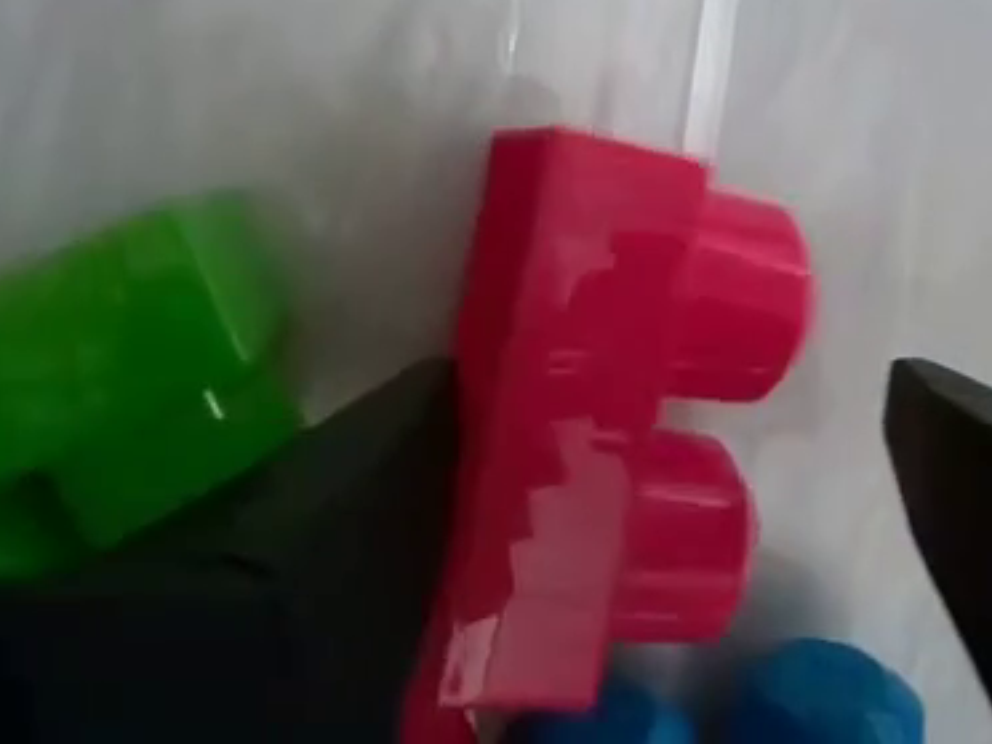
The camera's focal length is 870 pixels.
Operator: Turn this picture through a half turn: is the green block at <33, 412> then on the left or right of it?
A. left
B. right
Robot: B. right
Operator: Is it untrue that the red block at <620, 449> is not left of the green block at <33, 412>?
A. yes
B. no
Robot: B. no
